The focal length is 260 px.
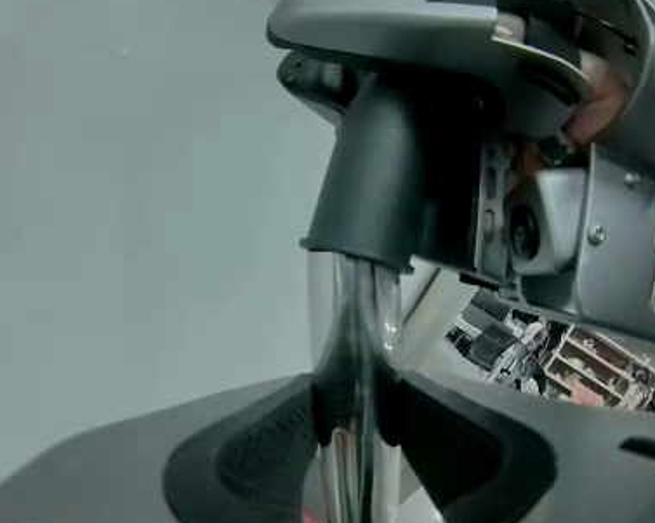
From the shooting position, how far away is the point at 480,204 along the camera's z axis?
0.110 metres

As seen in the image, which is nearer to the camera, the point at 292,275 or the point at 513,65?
the point at 513,65

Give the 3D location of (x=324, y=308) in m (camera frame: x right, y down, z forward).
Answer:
(-0.001, 0.012, 0.067)

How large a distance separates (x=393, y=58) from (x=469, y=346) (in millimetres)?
3659

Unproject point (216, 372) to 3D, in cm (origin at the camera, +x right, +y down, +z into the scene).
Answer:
(-15.2, 15.0, 33.4)

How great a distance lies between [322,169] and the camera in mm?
292

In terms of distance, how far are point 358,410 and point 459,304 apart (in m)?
0.859

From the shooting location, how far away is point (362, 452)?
0.216 ft

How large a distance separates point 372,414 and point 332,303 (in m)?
0.033

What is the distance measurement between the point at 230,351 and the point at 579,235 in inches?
14.40

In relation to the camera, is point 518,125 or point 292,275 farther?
point 292,275

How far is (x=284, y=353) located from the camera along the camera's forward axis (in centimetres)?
43.2

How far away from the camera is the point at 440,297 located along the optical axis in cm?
83.7

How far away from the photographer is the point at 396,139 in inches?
2.92

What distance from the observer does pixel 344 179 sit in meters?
0.067

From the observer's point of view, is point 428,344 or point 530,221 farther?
point 428,344

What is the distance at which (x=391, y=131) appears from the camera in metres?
0.075

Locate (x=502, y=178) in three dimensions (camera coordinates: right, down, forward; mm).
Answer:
(84, -40, 106)

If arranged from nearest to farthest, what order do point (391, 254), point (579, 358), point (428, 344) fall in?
point (391, 254) < point (428, 344) < point (579, 358)

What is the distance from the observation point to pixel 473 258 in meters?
0.113

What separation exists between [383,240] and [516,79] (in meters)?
0.083

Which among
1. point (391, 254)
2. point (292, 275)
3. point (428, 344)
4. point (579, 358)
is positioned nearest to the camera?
point (391, 254)

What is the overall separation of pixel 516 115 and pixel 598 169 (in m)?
0.041
